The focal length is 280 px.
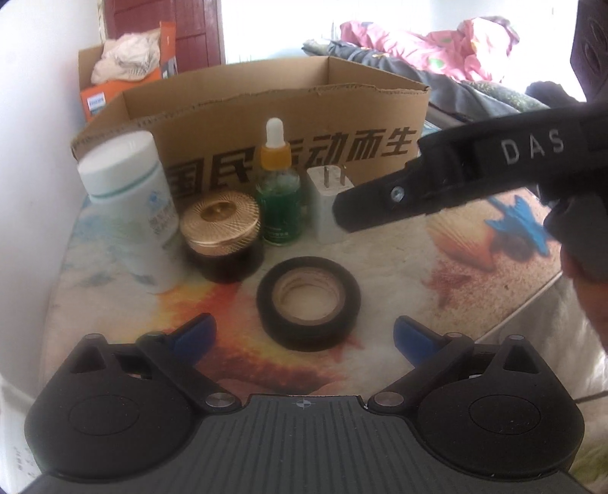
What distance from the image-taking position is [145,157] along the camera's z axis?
127 mm

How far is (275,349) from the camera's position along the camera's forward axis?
6.23 inches

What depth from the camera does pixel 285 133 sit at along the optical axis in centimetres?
18.9

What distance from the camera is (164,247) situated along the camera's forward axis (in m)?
0.161

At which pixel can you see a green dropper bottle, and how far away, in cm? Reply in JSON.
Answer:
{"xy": [278, 198], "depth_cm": 18.3}

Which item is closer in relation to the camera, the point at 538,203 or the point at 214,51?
the point at 538,203

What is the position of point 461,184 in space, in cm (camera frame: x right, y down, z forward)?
(4.8, -1.9, 7.6)

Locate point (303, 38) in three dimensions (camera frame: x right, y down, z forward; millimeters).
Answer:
(-8, -1470, 1615)

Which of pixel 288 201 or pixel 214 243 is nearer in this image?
pixel 214 243

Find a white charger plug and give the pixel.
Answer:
(329, 205)

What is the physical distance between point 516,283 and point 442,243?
7.7 cm

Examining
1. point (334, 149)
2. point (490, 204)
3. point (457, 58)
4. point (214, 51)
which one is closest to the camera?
point (334, 149)

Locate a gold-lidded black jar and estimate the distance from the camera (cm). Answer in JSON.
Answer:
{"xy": [222, 236], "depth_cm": 16.5}

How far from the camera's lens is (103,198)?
0.121 m

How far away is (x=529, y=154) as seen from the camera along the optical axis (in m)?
0.058

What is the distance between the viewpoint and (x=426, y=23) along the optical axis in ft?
5.343

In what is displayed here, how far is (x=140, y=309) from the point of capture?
0.575 feet

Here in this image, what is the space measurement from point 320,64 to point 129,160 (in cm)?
33.1

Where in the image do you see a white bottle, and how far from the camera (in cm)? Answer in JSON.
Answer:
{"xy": [129, 198], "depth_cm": 12.9}

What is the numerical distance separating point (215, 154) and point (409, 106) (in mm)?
164

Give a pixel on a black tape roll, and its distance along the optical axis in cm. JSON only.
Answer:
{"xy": [308, 304], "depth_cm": 17.8}

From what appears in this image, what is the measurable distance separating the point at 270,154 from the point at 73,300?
19.9 cm

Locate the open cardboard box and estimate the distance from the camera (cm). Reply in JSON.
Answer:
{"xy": [304, 125], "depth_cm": 19.0}
